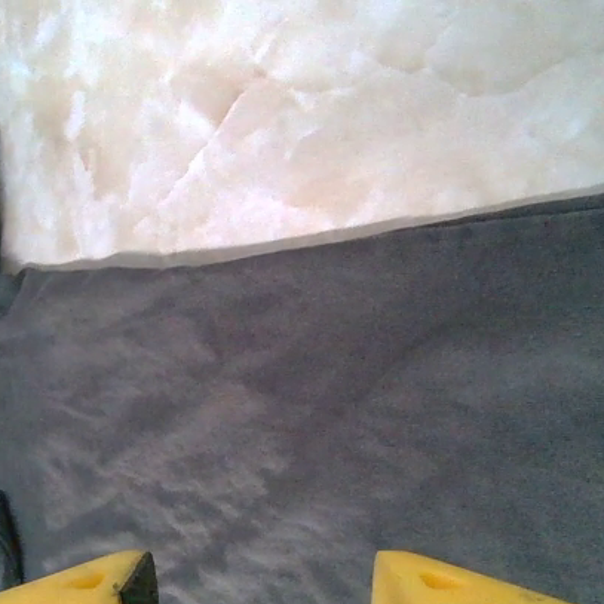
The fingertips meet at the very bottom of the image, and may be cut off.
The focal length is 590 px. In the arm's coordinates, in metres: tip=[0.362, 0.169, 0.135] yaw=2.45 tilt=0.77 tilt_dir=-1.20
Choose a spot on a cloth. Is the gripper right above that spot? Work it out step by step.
Cloth: at (491, 396)
Where the gripper would land: (510, 438)
Offset right in the picture ≈ -0.006 m
Offset up in the picture ≈ 0.013 m
Picture right, in the arm's axes = (cos(yaw), sin(yaw)) = (cos(2.45), sin(2.45)) = (-0.770, 0.638)
Picture up, in the arm's axes = (-sin(yaw), cos(yaw)) = (-0.638, -0.770)
Move = offset right · picture right + offset up · picture up = -0.006 · (-0.770, 0.638) + 0.013 · (-0.638, -0.770) = (-0.004, -0.014) m
New position = tip + move = (0.362, 0.169) + (-0.004, -0.014) = (0.358, 0.155) m
Length of the move = √((-0.004)² + (-0.014)²) = 0.015 m
Lined up (within 0.02 m)? 0.015 < 0.02, so yes
